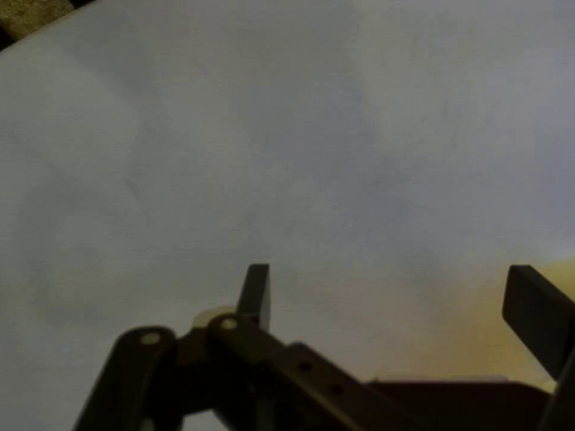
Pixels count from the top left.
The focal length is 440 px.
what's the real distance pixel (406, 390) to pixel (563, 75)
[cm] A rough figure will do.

about 34 centimetres

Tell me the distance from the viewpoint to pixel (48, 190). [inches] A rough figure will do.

about 11 inches

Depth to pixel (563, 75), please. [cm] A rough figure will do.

about 34 centimetres

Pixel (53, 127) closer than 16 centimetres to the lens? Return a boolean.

false

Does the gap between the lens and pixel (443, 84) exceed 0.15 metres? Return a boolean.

true

